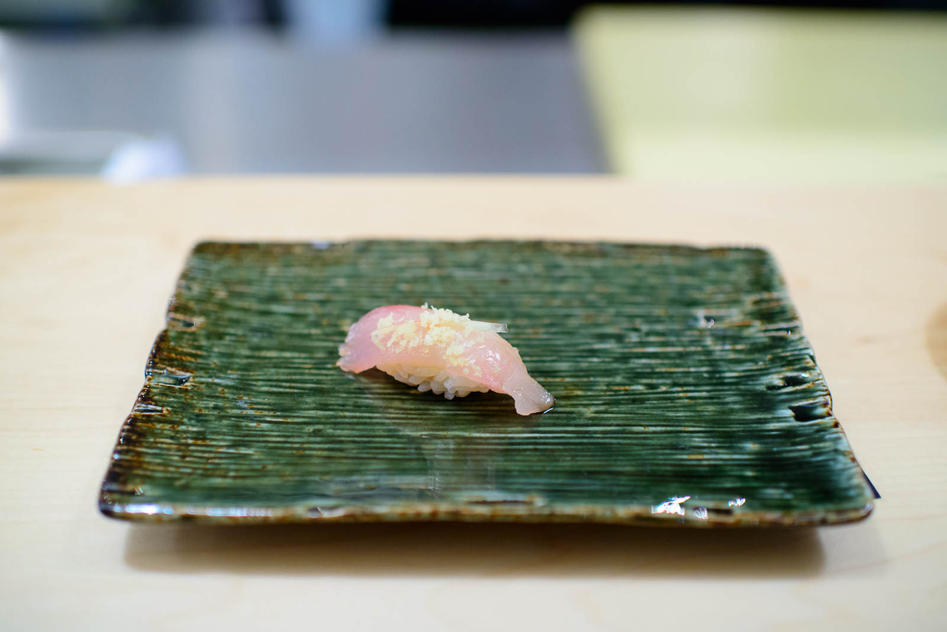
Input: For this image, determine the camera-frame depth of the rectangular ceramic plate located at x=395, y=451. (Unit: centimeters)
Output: 34.4 centimeters
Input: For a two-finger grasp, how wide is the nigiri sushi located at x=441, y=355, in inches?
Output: 1.0 inches
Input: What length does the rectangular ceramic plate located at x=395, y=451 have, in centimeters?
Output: 21.8 centimeters
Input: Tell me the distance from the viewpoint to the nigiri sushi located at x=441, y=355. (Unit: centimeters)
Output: 36.4 centimeters
